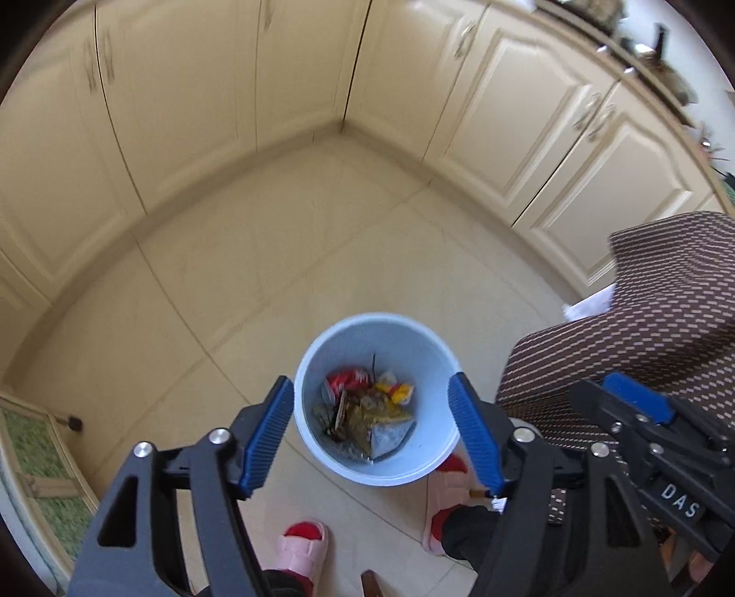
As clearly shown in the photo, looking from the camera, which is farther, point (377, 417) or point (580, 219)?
point (580, 219)

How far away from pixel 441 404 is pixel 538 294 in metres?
0.71

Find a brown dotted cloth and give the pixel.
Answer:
(652, 330)

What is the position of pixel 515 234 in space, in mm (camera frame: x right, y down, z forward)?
(528, -268, 913)

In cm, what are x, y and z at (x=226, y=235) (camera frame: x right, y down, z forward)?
(-41.9, -21.1, 73.2)

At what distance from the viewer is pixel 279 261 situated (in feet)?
2.40

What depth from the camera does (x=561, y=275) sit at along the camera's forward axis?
0.86m

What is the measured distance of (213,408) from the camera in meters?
0.53

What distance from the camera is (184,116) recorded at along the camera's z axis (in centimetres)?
50.3

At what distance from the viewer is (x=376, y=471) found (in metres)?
0.38

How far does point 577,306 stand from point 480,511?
44.1cm

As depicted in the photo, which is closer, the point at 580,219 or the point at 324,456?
the point at 324,456

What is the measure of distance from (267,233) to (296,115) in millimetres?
489

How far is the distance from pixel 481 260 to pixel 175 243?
3.225 feet

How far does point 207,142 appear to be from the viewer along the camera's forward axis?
63.4 centimetres

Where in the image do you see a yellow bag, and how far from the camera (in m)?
[396,391], 0.528 m

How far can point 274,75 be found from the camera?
612 mm

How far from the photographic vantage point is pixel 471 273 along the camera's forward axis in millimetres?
863

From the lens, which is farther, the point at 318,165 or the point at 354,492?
the point at 318,165

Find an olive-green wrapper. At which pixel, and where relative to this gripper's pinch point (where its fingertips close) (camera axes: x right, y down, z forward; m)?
(367, 425), offset (-0.004, 0.183, 0.364)

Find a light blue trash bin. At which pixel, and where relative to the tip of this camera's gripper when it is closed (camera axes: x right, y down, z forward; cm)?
[316, 363], offset (-7.7, 4.5, 27.1)
